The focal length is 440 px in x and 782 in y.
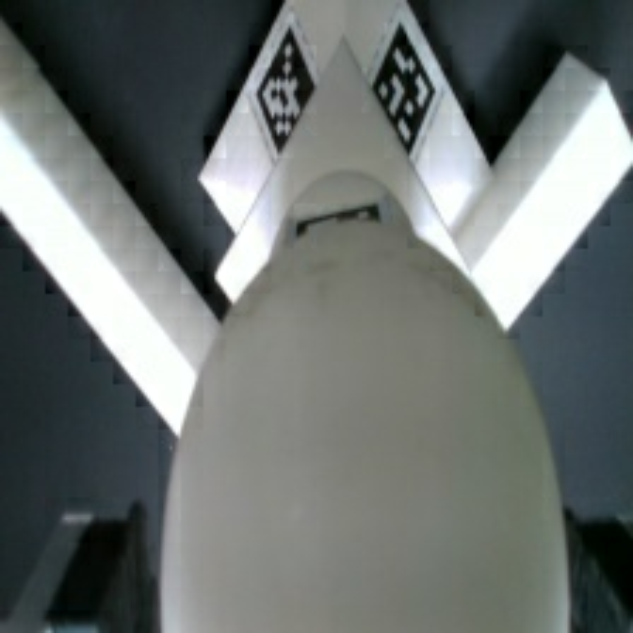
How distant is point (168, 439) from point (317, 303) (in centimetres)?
19.6

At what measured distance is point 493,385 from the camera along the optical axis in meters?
0.062

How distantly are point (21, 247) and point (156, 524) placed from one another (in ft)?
0.344

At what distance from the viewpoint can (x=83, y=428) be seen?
23.5 centimetres

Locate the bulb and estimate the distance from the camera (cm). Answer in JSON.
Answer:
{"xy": [354, 425], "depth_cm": 5.6}

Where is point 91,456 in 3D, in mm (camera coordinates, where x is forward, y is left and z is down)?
(240, 123, 44)

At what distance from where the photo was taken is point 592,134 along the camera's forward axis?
0.502ft

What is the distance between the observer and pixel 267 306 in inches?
2.44

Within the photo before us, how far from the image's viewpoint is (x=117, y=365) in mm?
224

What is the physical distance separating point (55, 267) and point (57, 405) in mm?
75

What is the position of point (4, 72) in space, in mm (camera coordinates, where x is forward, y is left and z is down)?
(170, 121, -52)

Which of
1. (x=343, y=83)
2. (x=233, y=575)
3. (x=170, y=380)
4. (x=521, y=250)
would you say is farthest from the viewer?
(x=170, y=380)

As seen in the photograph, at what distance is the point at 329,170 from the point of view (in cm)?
13.1

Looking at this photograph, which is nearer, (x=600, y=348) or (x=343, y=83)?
(x=343, y=83)

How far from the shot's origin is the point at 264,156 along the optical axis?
0.189 m

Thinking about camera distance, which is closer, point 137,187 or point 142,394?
point 137,187

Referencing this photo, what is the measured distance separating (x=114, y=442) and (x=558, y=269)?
22.3cm

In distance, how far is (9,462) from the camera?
244mm
